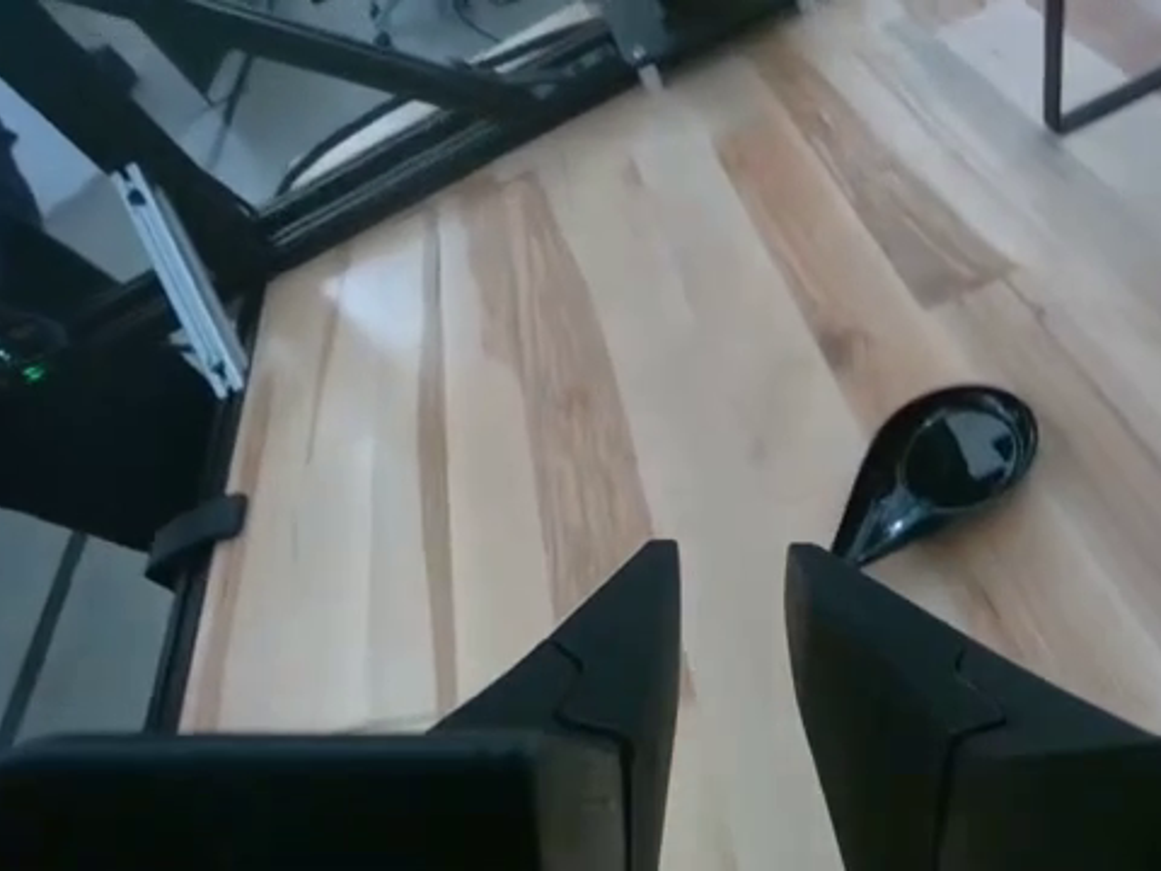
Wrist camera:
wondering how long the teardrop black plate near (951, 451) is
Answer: About 2.7in
